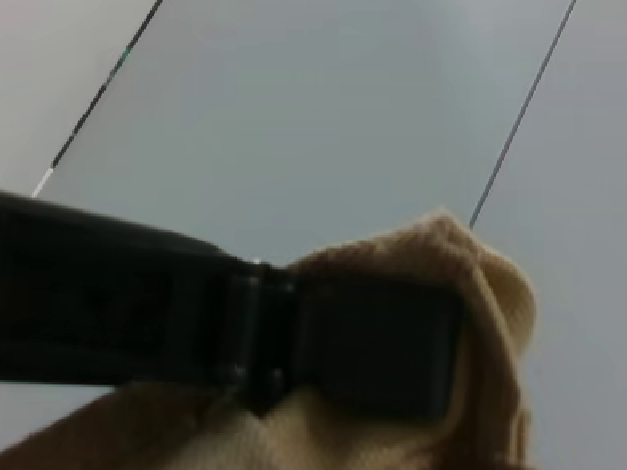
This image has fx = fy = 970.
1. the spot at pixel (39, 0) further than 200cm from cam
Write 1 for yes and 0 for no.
0
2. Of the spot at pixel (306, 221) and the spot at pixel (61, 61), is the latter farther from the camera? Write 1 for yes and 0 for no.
1
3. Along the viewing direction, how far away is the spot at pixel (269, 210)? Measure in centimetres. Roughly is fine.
70cm
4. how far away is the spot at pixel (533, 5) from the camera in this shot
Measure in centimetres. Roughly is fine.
68cm
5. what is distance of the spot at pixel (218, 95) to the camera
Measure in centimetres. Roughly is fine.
80cm
